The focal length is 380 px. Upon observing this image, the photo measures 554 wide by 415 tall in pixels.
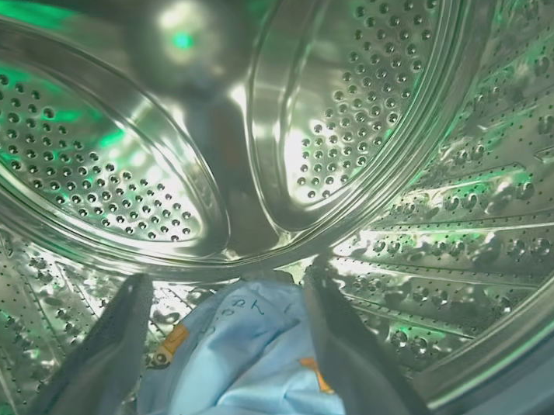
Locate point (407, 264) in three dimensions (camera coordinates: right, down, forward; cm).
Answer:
(11.5, 5.2, 35.7)

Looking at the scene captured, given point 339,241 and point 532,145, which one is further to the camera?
point 339,241

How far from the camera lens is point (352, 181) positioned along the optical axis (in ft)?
1.40

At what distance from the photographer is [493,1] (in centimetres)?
32.6

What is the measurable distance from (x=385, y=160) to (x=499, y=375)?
0.918 ft

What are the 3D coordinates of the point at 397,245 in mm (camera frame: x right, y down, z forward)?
(112, 36, 377)

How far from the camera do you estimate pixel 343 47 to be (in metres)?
0.35

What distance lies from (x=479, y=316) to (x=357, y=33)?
0.25 metres

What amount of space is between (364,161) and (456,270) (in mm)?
150

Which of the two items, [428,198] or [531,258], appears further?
[428,198]

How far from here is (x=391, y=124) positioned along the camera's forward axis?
1.310 feet

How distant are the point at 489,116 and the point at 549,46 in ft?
0.21

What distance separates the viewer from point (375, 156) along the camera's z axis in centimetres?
41.4

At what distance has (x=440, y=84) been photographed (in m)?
0.38

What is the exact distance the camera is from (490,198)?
12.49 inches

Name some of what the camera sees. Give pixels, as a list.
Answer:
- steel drum (67, 160)
- blue printed clothes (254, 393)

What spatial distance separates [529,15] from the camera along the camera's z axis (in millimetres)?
302
